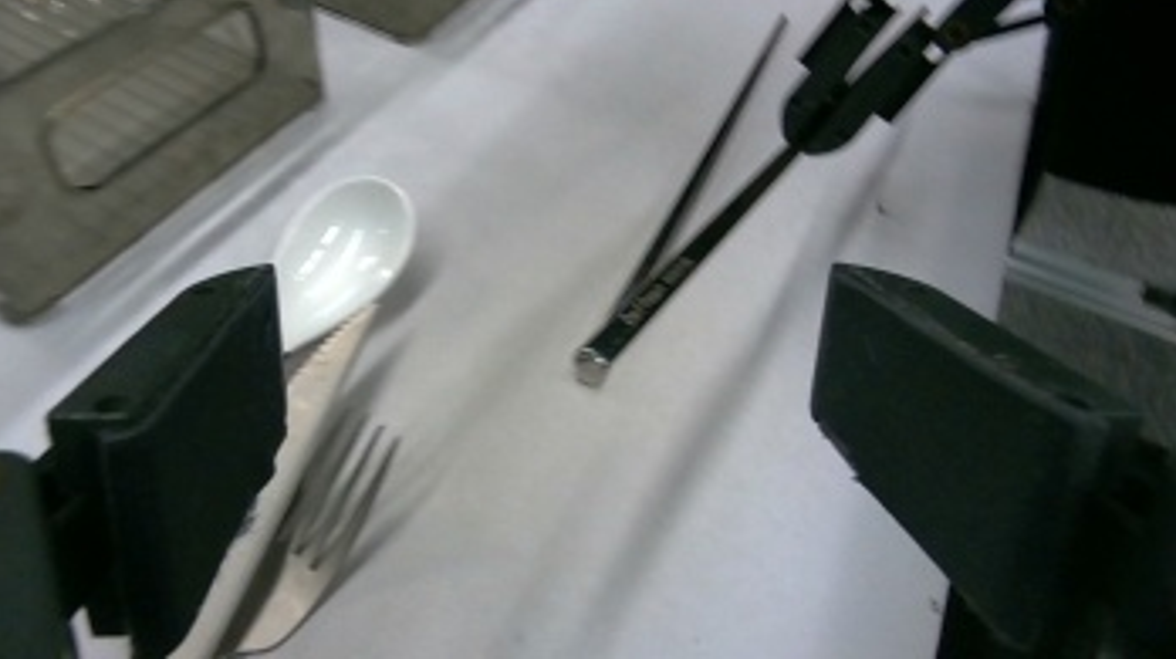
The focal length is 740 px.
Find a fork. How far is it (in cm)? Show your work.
Pixel: (343, 481)
Opposite edges: (283, 527), (345, 555)
Size in the image = √((345 − 283)² + (555 − 527)²) = 68 px
Physical size ≈ 1.8 cm
Distance from the camera = focal length × physical size / size in the image = 740 × 1.8 / 68 = 19.6 cm
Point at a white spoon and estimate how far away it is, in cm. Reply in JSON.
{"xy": [346, 241], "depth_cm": 24.2}
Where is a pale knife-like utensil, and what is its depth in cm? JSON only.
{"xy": [312, 390], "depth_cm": 20.2}
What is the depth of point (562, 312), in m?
0.244
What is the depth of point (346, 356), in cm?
21.0
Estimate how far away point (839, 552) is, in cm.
19.5
